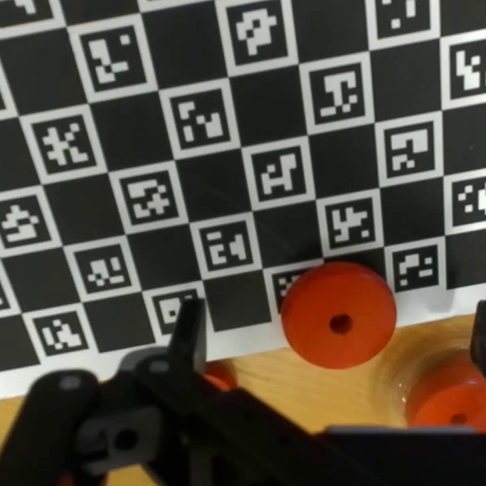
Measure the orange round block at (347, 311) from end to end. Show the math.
Physical size: about 3.6 cm
Opposite edges: (286, 336), (392, 294)
Apparent size = sqrt((392 - 286)^2 + (336 - 294)^2) = 114 px
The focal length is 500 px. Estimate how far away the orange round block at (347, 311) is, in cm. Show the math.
Depth = focal length * physical size / apparent size = 500 * 3.6 / 114 = 15.8 cm
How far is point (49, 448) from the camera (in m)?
0.088
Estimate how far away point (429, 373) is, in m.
0.202
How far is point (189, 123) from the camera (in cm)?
14.4
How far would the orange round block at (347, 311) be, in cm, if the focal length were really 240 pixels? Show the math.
Depth = focal length * physical size / apparent size = 240 * 3.6 / 114 = 7.6 cm
